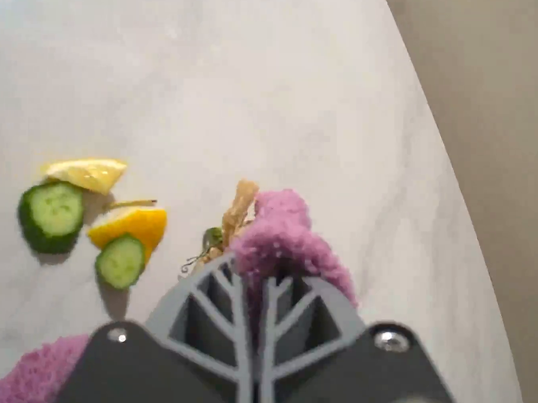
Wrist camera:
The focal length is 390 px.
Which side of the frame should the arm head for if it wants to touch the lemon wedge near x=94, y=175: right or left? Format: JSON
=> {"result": "left"}
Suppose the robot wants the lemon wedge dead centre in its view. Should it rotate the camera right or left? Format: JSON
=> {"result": "left"}
